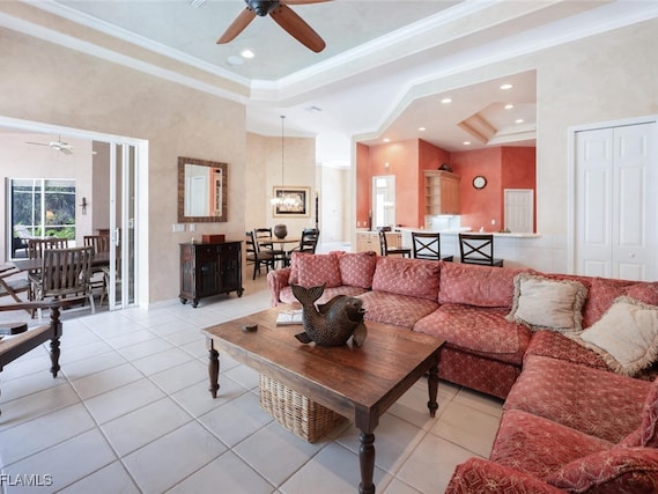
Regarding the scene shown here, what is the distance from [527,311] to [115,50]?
17.3 feet

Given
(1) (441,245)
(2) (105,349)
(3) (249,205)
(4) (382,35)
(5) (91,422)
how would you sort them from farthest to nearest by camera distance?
(3) (249,205) → (1) (441,245) → (4) (382,35) → (2) (105,349) → (5) (91,422)

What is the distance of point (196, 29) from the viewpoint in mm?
3988

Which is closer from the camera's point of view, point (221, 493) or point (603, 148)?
point (221, 493)

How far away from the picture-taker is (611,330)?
6.51ft

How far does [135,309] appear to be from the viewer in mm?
4662

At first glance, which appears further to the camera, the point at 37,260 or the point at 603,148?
the point at 37,260

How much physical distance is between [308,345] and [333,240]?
12067 mm

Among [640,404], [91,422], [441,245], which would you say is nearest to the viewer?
[640,404]

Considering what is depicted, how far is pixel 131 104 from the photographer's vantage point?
4352 millimetres

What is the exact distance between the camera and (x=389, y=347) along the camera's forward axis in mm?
1976

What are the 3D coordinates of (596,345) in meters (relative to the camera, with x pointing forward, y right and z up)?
(1.99, 1.70, -0.62)

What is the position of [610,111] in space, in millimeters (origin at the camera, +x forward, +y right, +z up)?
(3496, 3140, 1510)

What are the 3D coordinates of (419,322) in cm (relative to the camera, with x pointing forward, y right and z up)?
(263, 74, -61)

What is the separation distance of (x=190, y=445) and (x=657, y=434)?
6.78 ft

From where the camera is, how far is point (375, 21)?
3.72 metres

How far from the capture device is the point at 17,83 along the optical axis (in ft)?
11.7

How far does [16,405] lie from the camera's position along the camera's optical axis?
2.31 m

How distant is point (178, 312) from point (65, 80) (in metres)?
3.03

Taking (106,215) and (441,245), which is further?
(106,215)

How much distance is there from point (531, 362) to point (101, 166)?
9621 millimetres

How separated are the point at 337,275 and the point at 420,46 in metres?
2.91

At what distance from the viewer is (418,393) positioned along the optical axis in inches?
93.9
